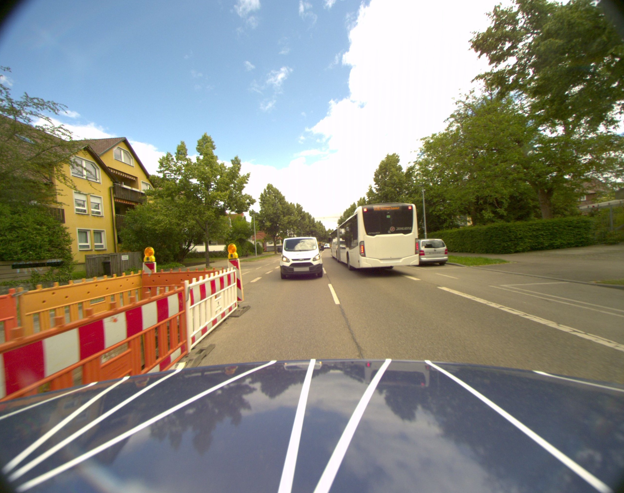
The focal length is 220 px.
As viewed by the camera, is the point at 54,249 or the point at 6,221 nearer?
the point at 6,221

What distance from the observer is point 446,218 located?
2851cm

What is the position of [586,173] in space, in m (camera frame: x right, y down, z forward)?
(19.53, -5.19, 15.74)

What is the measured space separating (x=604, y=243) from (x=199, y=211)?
2582 cm

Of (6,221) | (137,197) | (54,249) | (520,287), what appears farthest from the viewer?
(137,197)

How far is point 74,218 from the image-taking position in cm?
1644

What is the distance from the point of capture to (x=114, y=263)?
45.2ft

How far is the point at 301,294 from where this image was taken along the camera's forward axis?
760cm

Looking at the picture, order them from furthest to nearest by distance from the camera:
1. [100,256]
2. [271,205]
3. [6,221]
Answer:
1. [271,205]
2. [100,256]
3. [6,221]

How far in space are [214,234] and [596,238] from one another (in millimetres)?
32729

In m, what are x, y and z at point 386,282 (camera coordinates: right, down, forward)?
(3.00, 1.45, 8.92)

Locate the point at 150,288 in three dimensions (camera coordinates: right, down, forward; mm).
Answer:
(-3727, 966, 5191)

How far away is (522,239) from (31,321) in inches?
860

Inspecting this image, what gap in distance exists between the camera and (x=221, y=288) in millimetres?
4362

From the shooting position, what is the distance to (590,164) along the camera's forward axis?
1404 cm

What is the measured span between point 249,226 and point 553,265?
98.7ft

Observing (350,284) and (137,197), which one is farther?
(137,197)

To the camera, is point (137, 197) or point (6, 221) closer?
point (6, 221)

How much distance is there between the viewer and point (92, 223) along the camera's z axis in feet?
58.0

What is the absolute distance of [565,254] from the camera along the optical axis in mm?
12891

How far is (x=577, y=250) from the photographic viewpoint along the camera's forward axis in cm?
1364

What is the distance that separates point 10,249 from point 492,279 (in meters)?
18.1

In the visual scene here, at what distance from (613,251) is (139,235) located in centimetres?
2907
